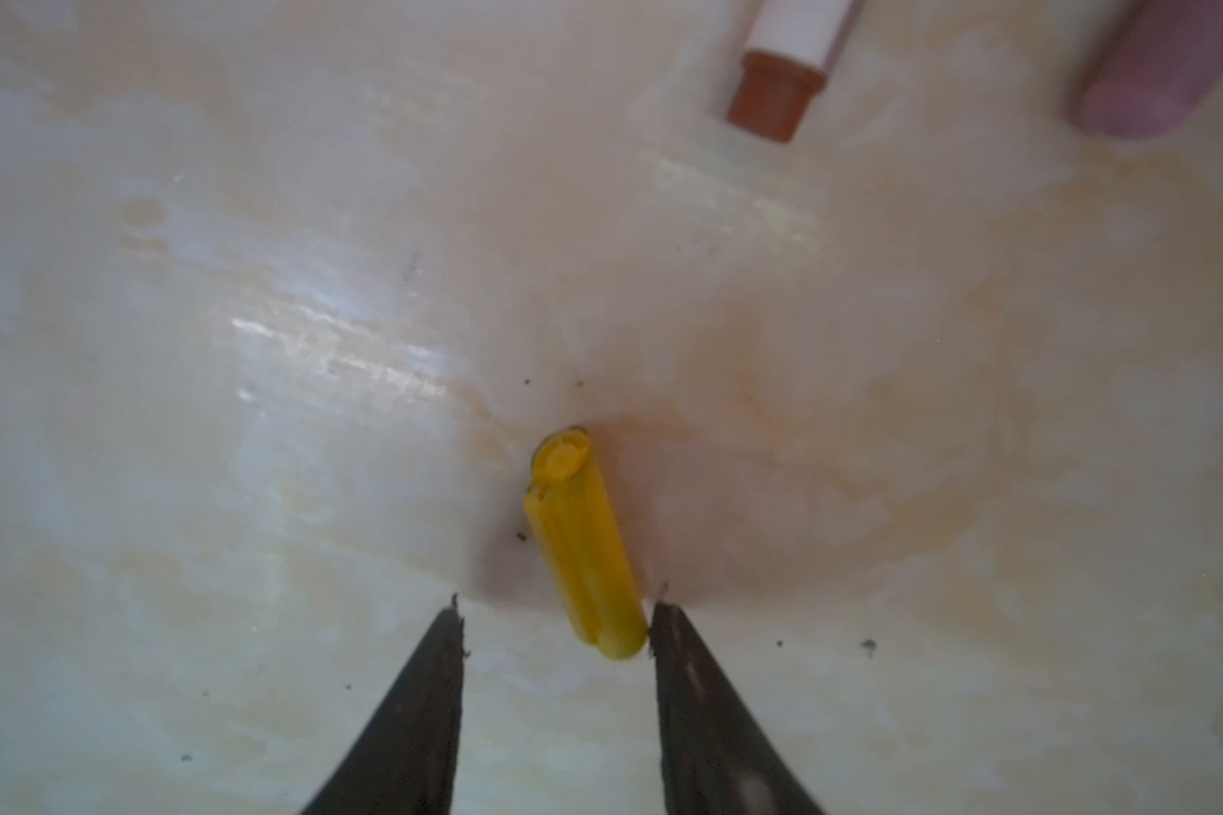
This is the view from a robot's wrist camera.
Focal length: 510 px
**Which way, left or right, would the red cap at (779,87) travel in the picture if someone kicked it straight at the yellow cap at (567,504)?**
Left.

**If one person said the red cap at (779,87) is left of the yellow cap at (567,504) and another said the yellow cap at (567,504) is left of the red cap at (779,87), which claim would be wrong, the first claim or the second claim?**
The first claim.

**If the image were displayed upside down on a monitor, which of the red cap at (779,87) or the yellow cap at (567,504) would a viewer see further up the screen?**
The yellow cap.

